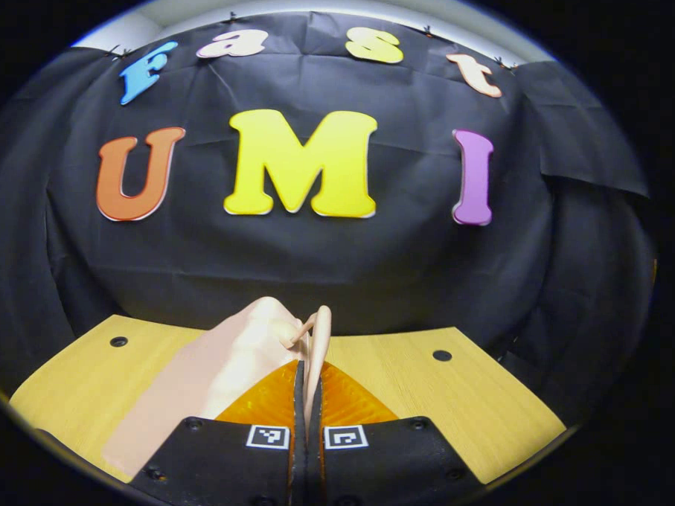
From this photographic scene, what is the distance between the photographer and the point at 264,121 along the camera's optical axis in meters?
0.428

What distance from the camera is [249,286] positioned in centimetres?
49.3

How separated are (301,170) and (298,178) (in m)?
0.023

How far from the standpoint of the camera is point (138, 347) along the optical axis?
35.4 cm

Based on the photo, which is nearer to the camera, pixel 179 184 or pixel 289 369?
pixel 289 369

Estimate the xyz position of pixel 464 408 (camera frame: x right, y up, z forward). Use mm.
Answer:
(237, -306, 284)

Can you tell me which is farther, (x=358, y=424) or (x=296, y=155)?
(x=296, y=155)

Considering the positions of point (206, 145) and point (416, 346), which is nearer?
point (206, 145)

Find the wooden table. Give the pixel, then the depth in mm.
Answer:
[471, 408], 280 mm

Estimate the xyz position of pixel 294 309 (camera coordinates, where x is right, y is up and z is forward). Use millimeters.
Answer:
(-98, -147, 521)

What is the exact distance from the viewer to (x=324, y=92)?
438 mm

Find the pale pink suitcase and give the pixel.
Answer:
(210, 377)

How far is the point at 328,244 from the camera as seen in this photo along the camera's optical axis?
0.499 m

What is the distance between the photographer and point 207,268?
18.50 inches

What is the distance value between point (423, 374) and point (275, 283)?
15.28 inches

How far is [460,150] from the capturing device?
0.506 metres

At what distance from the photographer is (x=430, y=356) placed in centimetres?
46.4

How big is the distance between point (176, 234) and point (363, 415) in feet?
1.779

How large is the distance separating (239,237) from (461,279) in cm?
56.9
